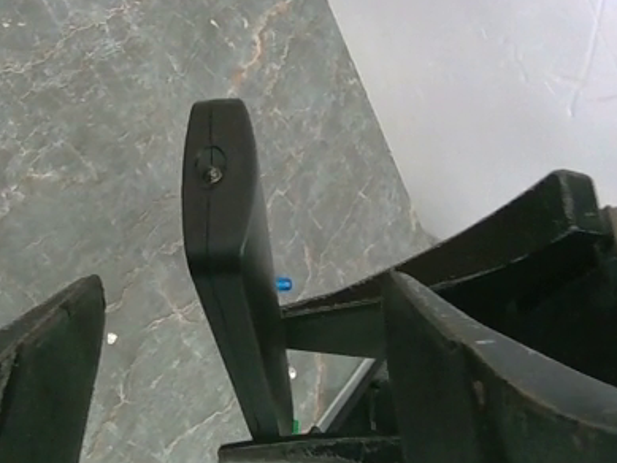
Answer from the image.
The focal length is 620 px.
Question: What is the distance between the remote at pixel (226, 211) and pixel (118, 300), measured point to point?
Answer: A straight line from the remote at pixel (226, 211) to pixel (118, 300) would be 28 cm long.

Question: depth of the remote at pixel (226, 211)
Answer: Looking through the camera, the remote at pixel (226, 211) is about 10 cm away.

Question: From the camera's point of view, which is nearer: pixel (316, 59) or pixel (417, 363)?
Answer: Out of pixel (316, 59) and pixel (417, 363), closest to the camera is pixel (417, 363).

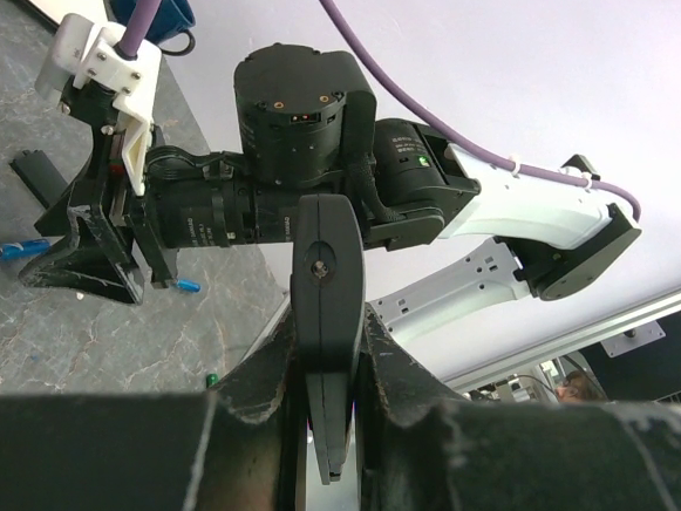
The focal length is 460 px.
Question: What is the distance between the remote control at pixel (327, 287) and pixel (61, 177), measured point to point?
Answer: A straight line from the remote control at pixel (327, 287) to pixel (61, 177) would be 39 cm long.

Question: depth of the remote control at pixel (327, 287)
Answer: Looking through the camera, the remote control at pixel (327, 287) is about 9 cm away.

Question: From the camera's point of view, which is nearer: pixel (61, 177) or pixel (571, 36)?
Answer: Out of pixel (61, 177) and pixel (571, 36), closest to the camera is pixel (61, 177).

